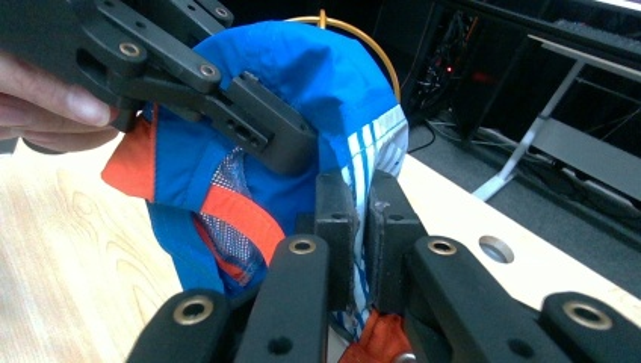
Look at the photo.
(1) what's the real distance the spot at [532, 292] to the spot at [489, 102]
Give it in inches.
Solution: It comes to 53.7 inches.
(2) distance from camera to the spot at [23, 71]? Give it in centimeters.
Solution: Around 10.7 centimeters.
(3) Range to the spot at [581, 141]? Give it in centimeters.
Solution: About 142.7 centimeters from the camera.
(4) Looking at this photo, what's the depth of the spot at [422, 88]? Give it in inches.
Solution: Roughly 70.7 inches from the viewpoint.
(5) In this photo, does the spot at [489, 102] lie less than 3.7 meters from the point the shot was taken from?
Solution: Yes
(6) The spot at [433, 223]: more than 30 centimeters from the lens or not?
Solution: Yes
